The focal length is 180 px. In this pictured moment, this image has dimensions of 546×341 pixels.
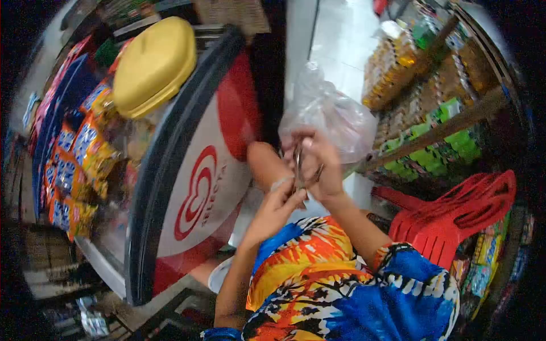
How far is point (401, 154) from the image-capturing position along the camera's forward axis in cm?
61.1

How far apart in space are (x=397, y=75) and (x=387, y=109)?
26.1cm

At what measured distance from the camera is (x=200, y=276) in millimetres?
675

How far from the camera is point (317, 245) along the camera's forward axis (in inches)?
14.18

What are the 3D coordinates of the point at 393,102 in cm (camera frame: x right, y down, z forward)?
(73.8, -43.0, 82.2)

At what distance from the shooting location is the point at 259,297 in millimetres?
350

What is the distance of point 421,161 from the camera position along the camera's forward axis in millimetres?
522

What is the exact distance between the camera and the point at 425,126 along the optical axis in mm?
460

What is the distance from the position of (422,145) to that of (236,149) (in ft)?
2.281

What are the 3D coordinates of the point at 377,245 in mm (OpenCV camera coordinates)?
(207, 144, 278)

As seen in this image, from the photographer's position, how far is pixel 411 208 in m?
0.565

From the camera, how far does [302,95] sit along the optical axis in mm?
461

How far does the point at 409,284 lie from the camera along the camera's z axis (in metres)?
0.119

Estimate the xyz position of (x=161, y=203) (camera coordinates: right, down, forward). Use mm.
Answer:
(-188, 51, 249)
